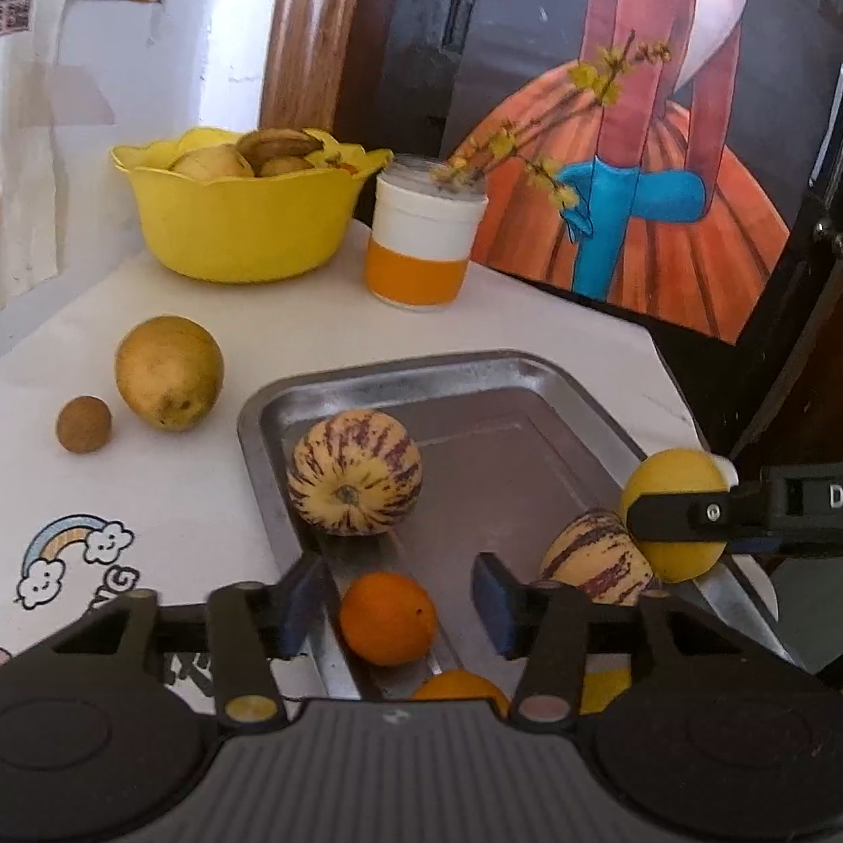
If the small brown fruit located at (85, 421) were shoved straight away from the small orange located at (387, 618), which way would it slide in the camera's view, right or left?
left

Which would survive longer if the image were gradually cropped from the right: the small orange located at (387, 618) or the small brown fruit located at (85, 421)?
the small brown fruit

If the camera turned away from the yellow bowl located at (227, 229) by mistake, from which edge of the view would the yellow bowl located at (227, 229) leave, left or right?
left

